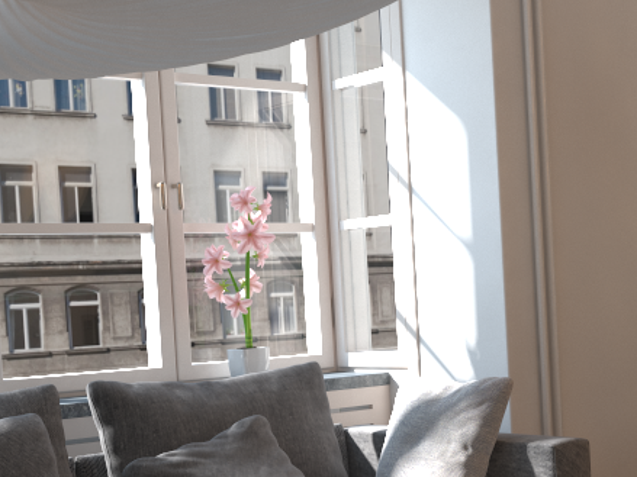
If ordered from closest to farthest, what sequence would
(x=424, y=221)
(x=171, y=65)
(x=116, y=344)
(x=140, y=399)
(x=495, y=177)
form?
(x=171, y=65)
(x=140, y=399)
(x=495, y=177)
(x=424, y=221)
(x=116, y=344)

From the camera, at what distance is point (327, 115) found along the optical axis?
498cm

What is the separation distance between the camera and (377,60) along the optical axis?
5252 centimetres

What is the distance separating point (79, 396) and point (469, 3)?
72.5 inches

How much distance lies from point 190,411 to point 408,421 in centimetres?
65

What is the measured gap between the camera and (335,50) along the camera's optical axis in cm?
1825

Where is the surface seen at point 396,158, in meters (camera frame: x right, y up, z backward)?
(0.28, 0.28, -4.64)

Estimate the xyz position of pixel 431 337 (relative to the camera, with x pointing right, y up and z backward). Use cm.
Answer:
(40, -35, -450)

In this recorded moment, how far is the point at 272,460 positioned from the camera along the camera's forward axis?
373 cm

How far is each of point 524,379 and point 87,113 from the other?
167 feet

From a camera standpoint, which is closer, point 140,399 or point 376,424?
point 140,399

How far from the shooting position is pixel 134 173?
5367 centimetres

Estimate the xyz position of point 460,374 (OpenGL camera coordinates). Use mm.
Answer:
(489, -469, -4382)

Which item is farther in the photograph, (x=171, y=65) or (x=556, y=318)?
(x=556, y=318)

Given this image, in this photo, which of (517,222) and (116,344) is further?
(116,344)

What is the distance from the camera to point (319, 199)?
4.96 meters

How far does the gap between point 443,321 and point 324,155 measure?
0.92 meters

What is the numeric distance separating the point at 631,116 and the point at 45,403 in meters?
2.33

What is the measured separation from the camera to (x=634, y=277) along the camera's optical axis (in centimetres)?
459

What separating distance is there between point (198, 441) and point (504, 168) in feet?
4.45

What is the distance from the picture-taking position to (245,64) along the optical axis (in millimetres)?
54513

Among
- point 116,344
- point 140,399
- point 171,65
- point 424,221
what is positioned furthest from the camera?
point 116,344

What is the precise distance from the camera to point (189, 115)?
54107 millimetres
